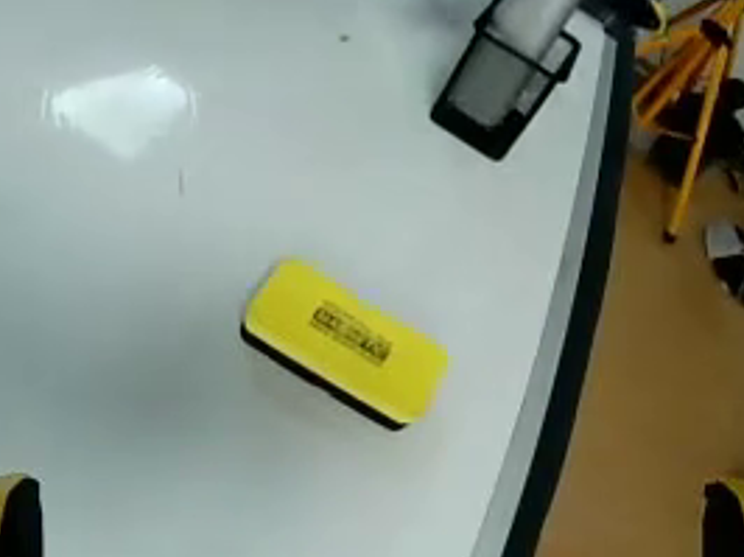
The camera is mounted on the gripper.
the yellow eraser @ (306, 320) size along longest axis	110 mm
